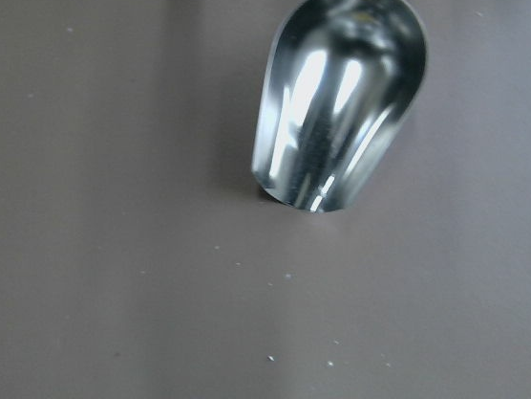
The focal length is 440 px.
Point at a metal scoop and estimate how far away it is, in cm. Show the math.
Pixel: (344, 76)
Edge pixels: (274, 40), (412, 99)
Size in pixels = √((412 - 274)² + (99 - 40)²) = 150 px
Physical size ≈ 9.4 cm
Distance from the camera = focal length × physical size / size in pixels = 440 × 9.4 / 150 = 27.6 cm
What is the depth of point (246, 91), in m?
0.317
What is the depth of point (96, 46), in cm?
32.9
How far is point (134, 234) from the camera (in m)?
0.311
